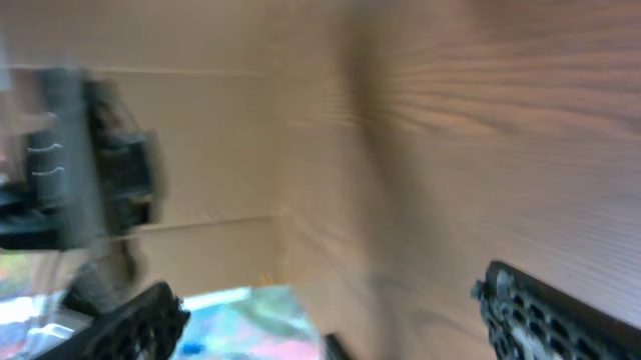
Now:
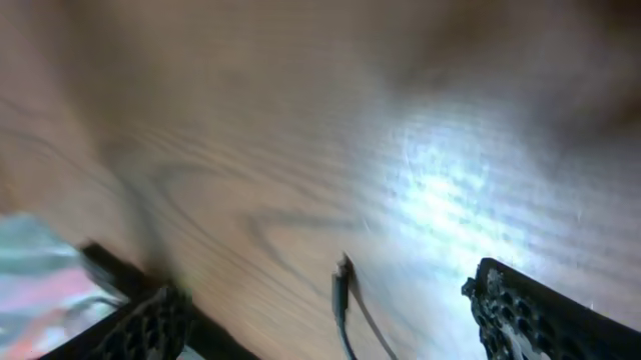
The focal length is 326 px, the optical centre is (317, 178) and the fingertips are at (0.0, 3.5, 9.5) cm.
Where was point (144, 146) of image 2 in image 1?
[411, 291]
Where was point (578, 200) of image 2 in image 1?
out of view
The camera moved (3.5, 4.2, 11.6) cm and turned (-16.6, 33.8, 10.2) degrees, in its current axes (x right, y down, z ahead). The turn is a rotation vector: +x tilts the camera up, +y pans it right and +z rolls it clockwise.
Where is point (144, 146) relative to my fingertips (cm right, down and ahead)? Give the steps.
Match in image 1: (411, 291)
Lens distortion: small
Corrected for the turn = (411, 291) rotated by (16.6, -33.8, -10.2) degrees = (222, 190)
Shift in x = 222 - 144 = 78 px
Pixels from centre = 222 - 317 = -95 px
Depth = (focal length × move right - pixels from centre × move ahead) / shift = (326 × 3.5 - (-95) × 11.6) / 78 = (1141 - (-1102)) / 78 = 2243 / 78 = 28.8 cm
Right of the camera = (x - centre x) × depth / focal length = (144 - 317) × 28.8 / 326 = -15.3 cm
Down from the camera = (y - centre y) × depth / focal length = (146 - 178) × 28.8 / 326 = -2.8 cm
Offset = (right, down, depth) - fingertips = (-15.3, -2.8, 28.8) - (0.0, 3.5, 9.5) = (-15.3, -6.3, 19.3) cm
Between the fingers? no
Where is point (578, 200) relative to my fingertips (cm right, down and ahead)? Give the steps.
Match in image 1: out of view, so can't triangulate
Estimated depth ≈ 11.5 cm
Right of the camera = (x - centre x) × depth / focal length = (578 - 317) × 11.5 / 326 = 9.2 cm
Down from the camera = (y - centre y) × depth / focal length = (200 - 178) × 11.5 / 326 = 0.8 cm
Offset = (right, down, depth) - fingertips = (9.2, 0.8, 11.5) - (0.0, 3.5, 9.5) = (9.2, -2.7, 2.0) cm
Between the fingers? no
